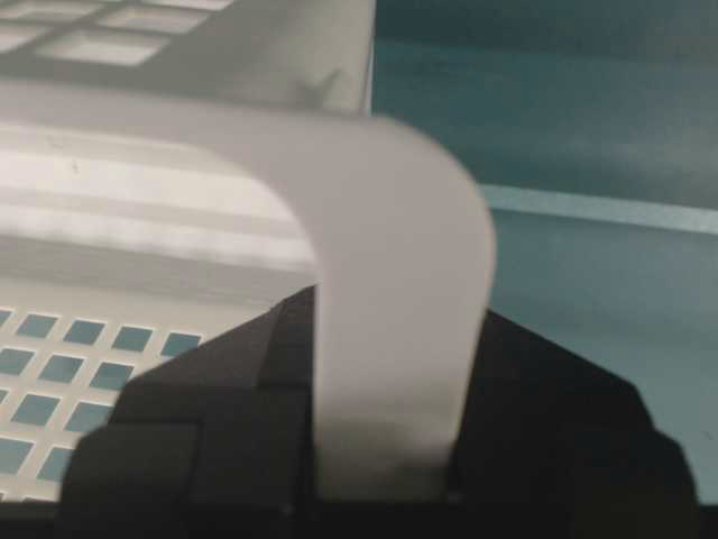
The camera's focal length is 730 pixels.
what's the real distance the surface at (375, 234) to the surface at (506, 213)
In centimetres, please. Answer: About 29.6cm.
Work out how far the surface at (369, 453) is from the camera's viewpoint. In centimetres, please. Answer: About 9.3cm.
Looking at this photo, what's the depth of the surface at (634, 190)? In centimetres, please. Answer: About 34.8cm.
Can you tell me which is farther away, the surface at (375, 234) or the surface at (506, 213)? Answer: The surface at (506, 213).
Depth estimate for the surface at (380, 289), please. In centimetres, please. Answer: About 8.2cm.
